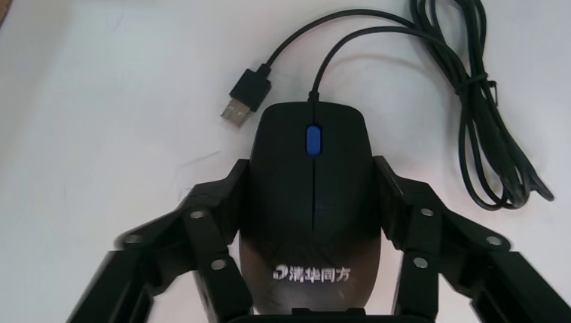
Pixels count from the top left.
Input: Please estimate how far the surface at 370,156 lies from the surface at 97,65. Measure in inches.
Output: approximately 6.3 in
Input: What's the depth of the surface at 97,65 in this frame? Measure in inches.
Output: approximately 7.3 in
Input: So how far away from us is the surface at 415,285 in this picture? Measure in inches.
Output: approximately 3.2 in
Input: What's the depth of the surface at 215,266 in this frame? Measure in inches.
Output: approximately 3.5 in
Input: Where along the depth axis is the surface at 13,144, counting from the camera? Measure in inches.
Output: approximately 7.3 in
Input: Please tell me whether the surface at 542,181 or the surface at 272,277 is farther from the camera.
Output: the surface at 542,181
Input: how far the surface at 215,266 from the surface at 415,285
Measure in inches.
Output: approximately 2.0 in
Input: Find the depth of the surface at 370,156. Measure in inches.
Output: approximately 5.8 in
